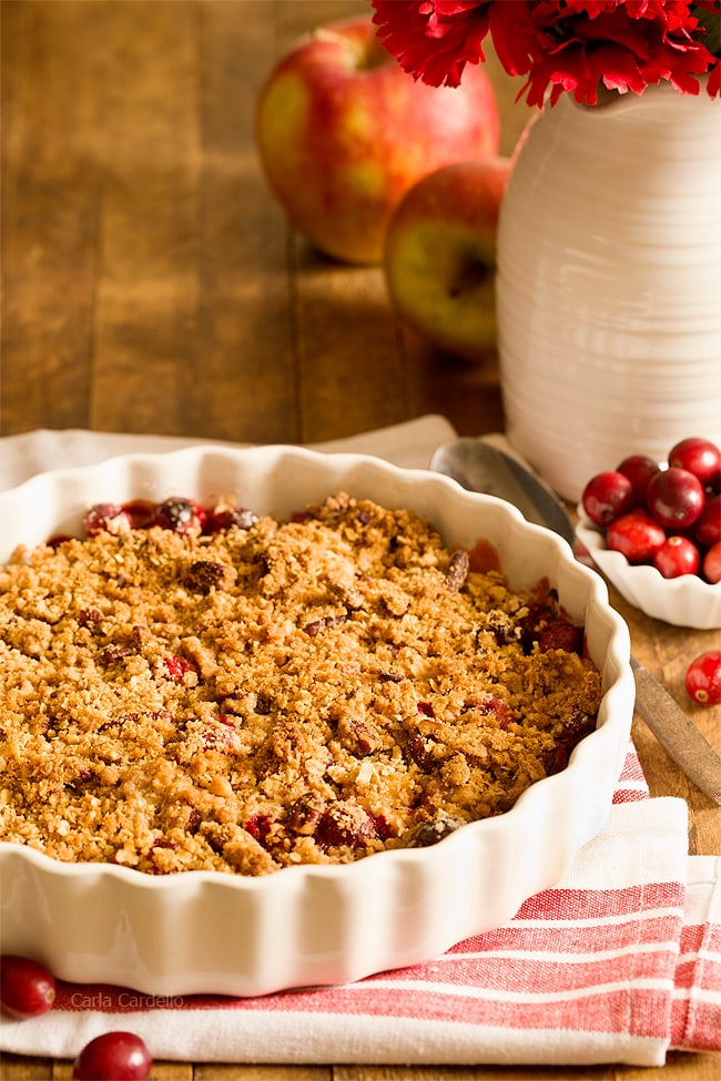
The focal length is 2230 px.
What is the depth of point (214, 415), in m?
0.808
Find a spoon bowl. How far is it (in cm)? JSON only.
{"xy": [503, 481], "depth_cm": 73.0}
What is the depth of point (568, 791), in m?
0.580
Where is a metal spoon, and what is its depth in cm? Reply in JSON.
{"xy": [557, 518], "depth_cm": 72.1}
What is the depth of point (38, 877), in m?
0.558
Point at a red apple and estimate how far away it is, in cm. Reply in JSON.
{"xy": [362, 134], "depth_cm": 84.2}
